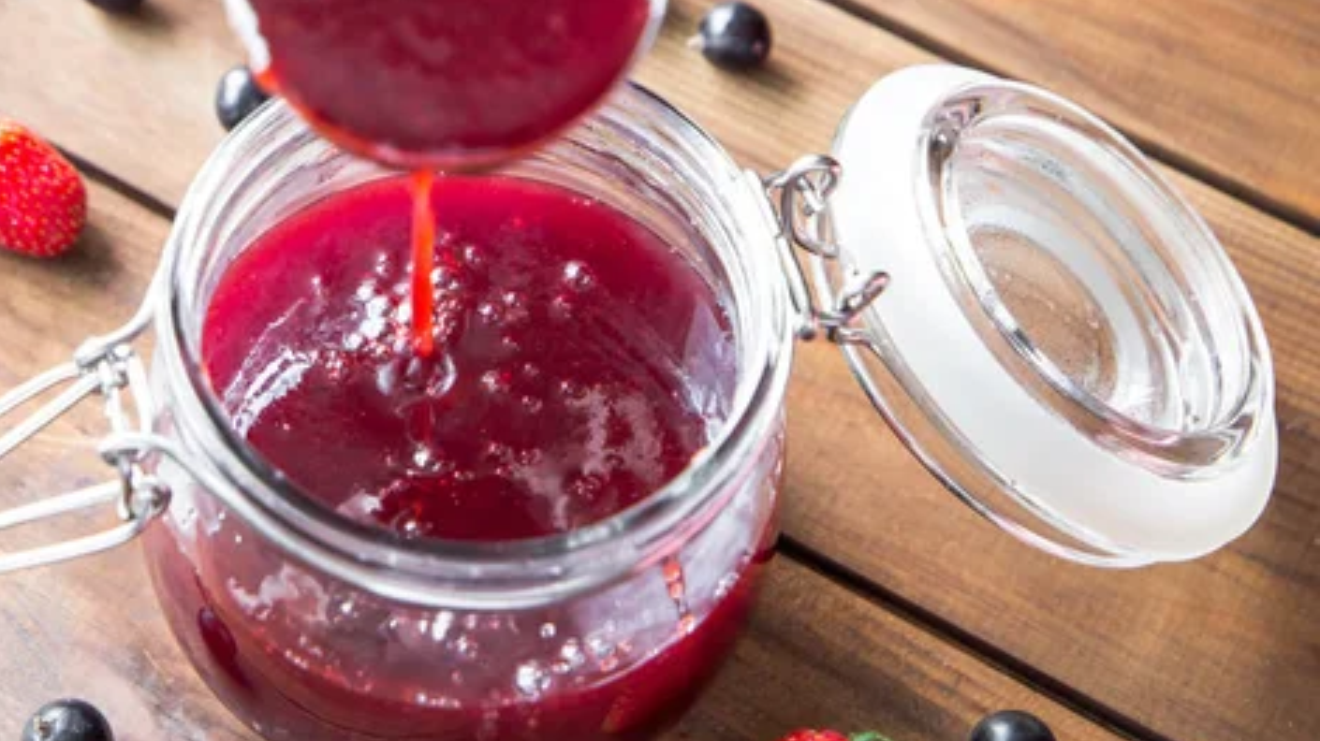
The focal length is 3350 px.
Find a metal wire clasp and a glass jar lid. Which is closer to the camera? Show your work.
Metal wire clasp: pixel (116, 453), depth ≈ 46.2 cm
Glass jar lid: pixel (1046, 318), depth ≈ 51.7 cm
Compare the depths: 46.2 < 51.7
Answer: metal wire clasp
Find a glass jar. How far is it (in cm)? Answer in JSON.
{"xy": [650, 596], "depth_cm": 47.3}
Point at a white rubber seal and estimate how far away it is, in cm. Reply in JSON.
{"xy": [990, 385], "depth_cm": 47.9}
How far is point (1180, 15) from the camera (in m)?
0.590
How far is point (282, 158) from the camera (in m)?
0.495
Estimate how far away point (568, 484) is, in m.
0.475
